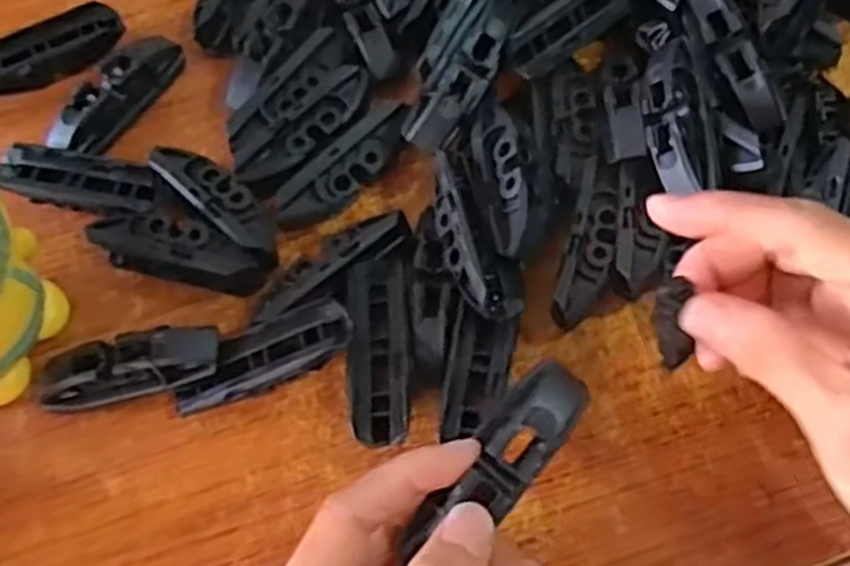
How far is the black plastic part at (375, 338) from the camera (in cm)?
33.0
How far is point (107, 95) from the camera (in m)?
0.381
